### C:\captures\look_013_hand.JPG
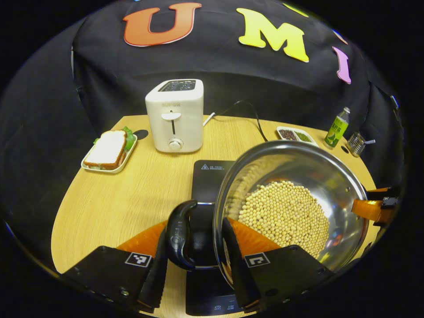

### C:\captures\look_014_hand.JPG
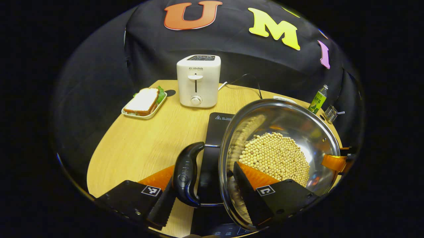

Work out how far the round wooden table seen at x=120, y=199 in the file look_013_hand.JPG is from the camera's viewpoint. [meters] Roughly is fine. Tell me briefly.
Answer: Its depth is about 0.22 m.
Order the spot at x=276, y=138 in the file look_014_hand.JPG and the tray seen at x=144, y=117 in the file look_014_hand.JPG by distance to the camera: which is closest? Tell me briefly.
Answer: The spot at x=276, y=138 in the file look_014_hand.JPG is nearer the lens.
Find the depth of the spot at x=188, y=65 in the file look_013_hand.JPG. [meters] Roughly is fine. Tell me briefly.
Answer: Approximately 0.39 m.
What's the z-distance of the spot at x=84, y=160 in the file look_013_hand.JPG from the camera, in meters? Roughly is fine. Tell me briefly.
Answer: I'd estimate 0.24 m.
